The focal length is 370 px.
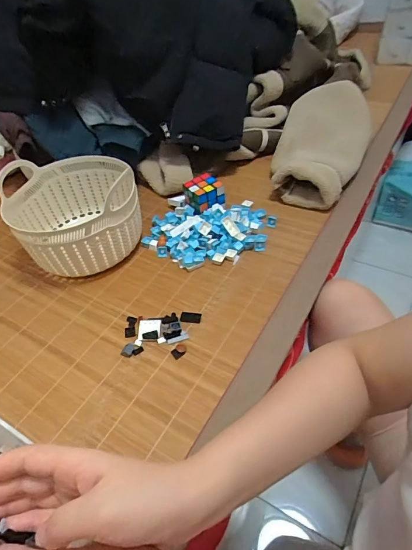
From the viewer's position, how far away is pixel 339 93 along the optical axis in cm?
90.3

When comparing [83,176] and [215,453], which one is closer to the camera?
[215,453]

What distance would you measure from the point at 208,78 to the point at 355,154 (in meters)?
0.360

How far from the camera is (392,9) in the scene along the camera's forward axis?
1.157m

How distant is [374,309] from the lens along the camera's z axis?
1.875 feet

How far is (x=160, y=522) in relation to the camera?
22.1cm

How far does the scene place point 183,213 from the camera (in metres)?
0.740

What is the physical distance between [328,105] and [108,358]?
762 millimetres

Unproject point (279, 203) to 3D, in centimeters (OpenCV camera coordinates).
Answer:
(15.1, -14.5, 75.6)

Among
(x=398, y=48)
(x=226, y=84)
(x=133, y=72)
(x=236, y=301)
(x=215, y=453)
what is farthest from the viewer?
(x=398, y=48)

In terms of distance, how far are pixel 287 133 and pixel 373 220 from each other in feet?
2.431

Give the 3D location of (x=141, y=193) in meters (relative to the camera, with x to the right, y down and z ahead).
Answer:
(-0.147, -0.183, 0.832)

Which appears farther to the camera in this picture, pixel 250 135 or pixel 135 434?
pixel 250 135

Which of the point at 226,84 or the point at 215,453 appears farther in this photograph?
the point at 226,84

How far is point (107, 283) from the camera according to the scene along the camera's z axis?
637 mm

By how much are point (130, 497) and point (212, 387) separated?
27.0cm

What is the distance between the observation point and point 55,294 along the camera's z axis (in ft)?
2.066

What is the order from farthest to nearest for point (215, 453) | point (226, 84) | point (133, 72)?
point (226, 84) > point (133, 72) > point (215, 453)

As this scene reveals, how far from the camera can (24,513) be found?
258 millimetres

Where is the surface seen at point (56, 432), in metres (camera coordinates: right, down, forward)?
(-0.187, 0.197, 0.454)

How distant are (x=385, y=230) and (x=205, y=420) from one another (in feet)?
4.036

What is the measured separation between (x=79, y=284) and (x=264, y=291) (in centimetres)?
32.2

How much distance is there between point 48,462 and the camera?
23.9cm
